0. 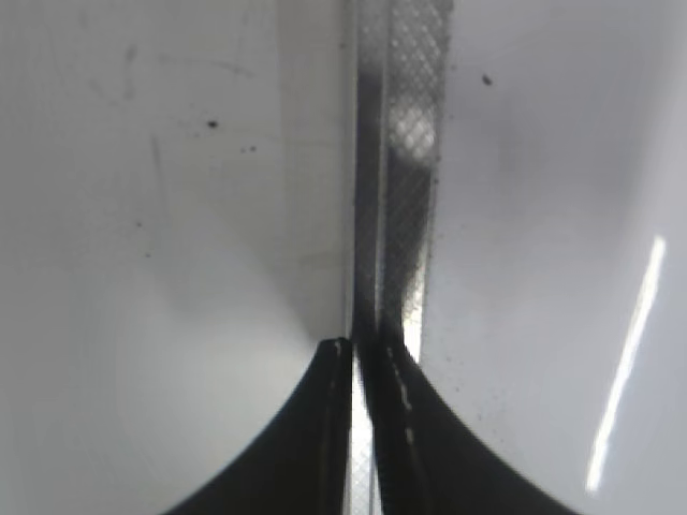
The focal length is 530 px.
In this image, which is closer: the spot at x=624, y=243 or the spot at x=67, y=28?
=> the spot at x=67, y=28
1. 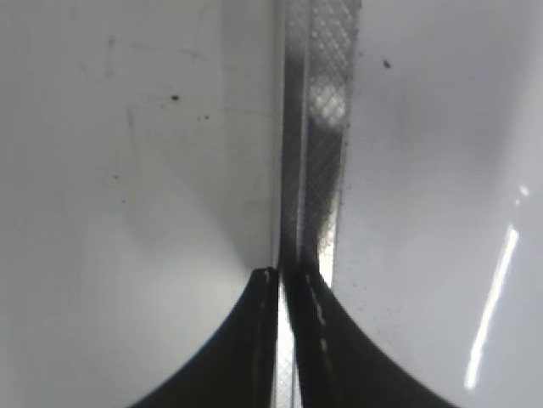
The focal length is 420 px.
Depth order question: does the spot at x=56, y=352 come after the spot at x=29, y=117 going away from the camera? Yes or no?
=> yes
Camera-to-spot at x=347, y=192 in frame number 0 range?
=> 11.0 cm
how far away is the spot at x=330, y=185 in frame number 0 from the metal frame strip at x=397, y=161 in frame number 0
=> 1.5 cm
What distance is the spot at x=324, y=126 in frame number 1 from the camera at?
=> 11.0 cm
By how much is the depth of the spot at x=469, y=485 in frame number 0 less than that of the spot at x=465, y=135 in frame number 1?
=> 4.5 cm
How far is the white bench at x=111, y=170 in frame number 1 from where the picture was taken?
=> 11.2 cm
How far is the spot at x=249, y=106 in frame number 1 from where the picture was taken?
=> 10.7 cm
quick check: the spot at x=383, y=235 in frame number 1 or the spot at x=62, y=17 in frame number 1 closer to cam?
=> the spot at x=62, y=17 in frame number 1
